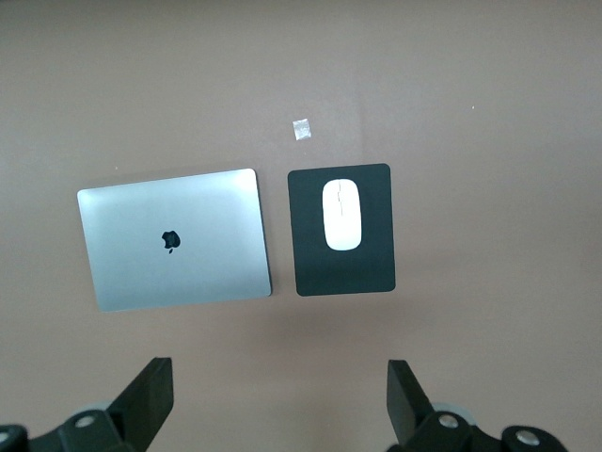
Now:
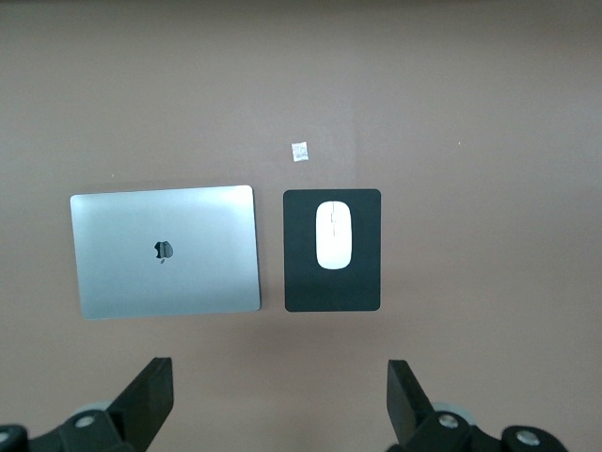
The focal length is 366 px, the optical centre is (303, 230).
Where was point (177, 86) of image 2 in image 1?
[172, 71]
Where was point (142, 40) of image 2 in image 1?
[134, 26]
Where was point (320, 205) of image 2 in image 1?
[326, 184]
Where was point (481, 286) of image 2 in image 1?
[503, 261]
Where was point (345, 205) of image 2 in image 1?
[352, 183]
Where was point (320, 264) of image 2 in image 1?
[329, 245]
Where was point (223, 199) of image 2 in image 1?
[226, 184]
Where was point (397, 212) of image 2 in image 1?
[408, 186]
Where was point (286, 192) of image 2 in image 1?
[290, 173]
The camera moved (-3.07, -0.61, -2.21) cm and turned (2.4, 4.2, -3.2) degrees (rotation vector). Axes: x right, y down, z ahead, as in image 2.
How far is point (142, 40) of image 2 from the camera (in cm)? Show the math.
Same point in image 1: (134, 26)
Lens distortion: small
With the camera's turn undone = (134, 26) rotated by (-2.4, -4.2, 3.2) degrees = (116, 29)
Shift in x = 116 - 142 = -26 px
Pixels from centre = 116 - 303 = -187 px
Depth = (focal length × move right - pixels from centre × move ahead) / shift = (366 × (-3.07) - (-187) × (-2.21)) / (-26) = (-1123.62 - 413.27) / (-26) = -1536.89 / (-26) = 59.1 cm
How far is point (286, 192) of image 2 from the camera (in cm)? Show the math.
Same point in image 1: (290, 173)
Lens distortion: small
With the camera's turn undone = (290, 173) rotated by (-2.4, -4.2, 3.2) degrees = (266, 187)
Shift in x = 266 - 286 = -20 px
Pixels from centre = 266 - 303 = -37 px
Depth = (focal length × move right - pixels from centre × move ahead) / shift = (366 × (-3.07) - (-37) × (-2.21)) / (-20) = (-1123.62 - 81.77) / (-20) = -1205.39 / (-20) = 60.3 cm
